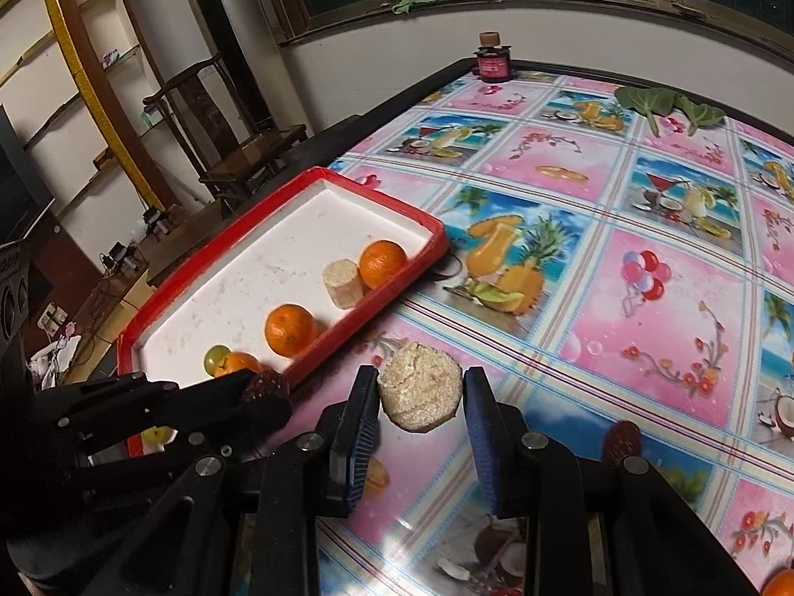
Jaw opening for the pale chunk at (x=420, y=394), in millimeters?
The true width of the pale chunk at (x=420, y=394) is 27 millimeters.
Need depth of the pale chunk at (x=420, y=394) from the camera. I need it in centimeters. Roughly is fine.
Along the camera's viewing axis, the pale chunk at (x=420, y=394) is 11 centimeters out.
